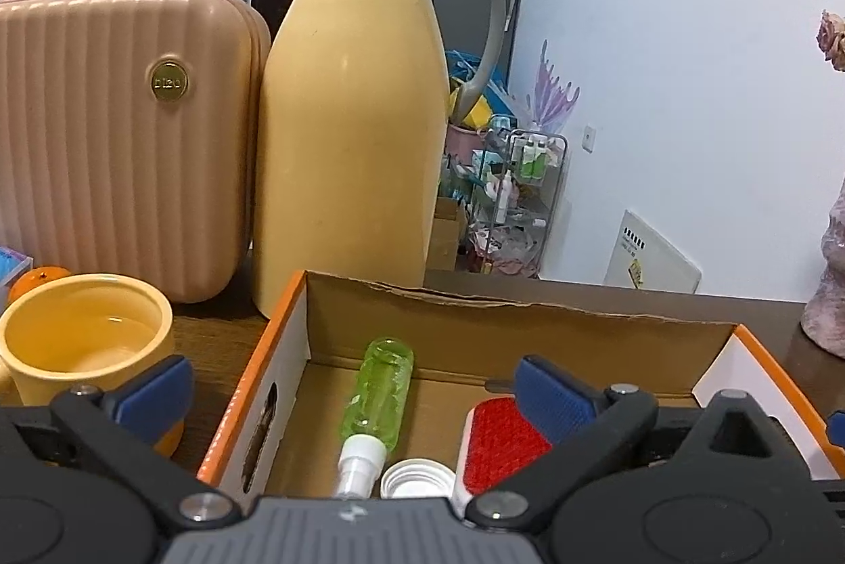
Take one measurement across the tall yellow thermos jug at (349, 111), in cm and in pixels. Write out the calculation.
True size ≈ 13.3 cm
Opposite edges: (261, 94), (447, 130)
Size in the image = √((447 − 261)² + (130 − 94)²) = 189 px
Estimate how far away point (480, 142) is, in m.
2.29
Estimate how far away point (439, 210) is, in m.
2.18
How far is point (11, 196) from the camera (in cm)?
32.4
